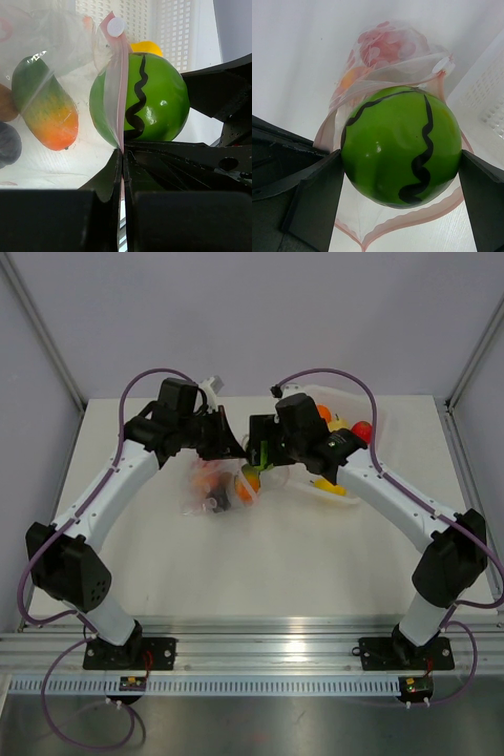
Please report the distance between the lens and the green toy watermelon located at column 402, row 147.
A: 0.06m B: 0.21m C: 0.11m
C: 0.11m
